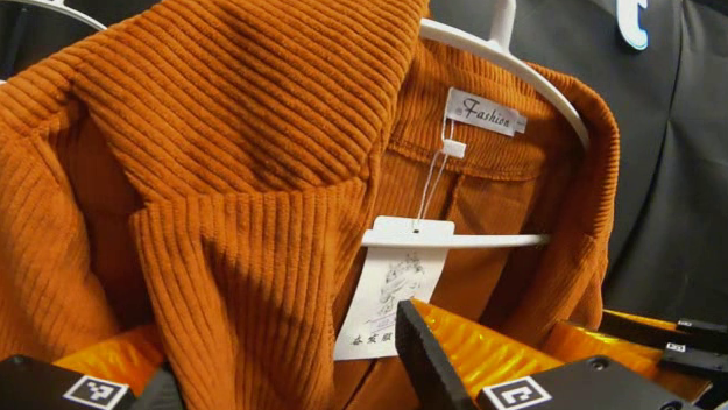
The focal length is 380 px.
- What's the camera depth reading for the orange corduroy jacket @ <219, 176>?
- 9cm
- which is deeper the paper tag @ <388, 292> or pixel <391, 47>
- the paper tag @ <388, 292>
- How far is the paper tag @ <388, 292> from the orange corduroy jacket @ <219, 176>?
- 11cm
- Estimate, in the real 3D scene, the distance from pixel <171, 148> to pixel <567, 47>.
- 84cm
